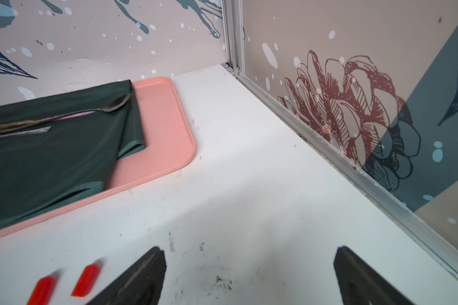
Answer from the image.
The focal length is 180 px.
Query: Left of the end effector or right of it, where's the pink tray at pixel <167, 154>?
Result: left
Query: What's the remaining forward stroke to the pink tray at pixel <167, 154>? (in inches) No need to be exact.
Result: 7
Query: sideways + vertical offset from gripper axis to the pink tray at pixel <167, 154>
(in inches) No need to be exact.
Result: left by 5, down by 1
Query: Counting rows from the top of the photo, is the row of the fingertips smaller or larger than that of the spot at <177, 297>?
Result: smaller
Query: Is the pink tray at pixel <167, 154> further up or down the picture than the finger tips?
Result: up
